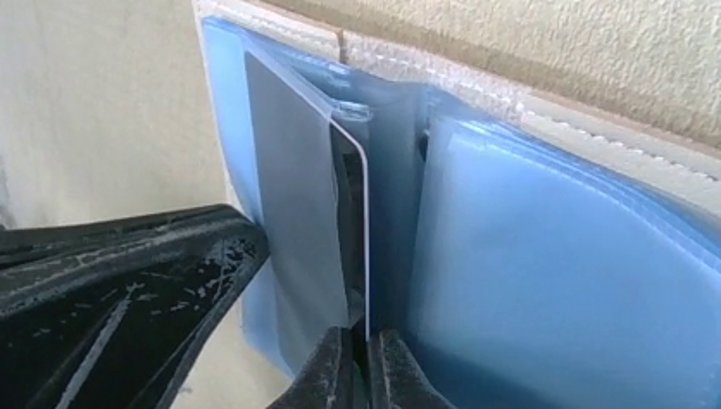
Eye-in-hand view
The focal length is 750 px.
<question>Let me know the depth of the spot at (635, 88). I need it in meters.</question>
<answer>Roughly 0.103 meters</answer>
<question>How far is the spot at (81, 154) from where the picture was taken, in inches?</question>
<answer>Roughly 12.6 inches</answer>
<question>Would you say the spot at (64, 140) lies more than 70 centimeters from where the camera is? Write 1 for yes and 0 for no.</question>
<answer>0</answer>
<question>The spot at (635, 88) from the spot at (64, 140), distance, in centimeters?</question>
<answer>Roughly 28.5 centimeters</answer>
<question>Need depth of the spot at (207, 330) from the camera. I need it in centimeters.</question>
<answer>Roughly 18.1 centimeters</answer>
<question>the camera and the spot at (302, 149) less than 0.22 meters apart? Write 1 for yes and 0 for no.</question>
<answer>1</answer>
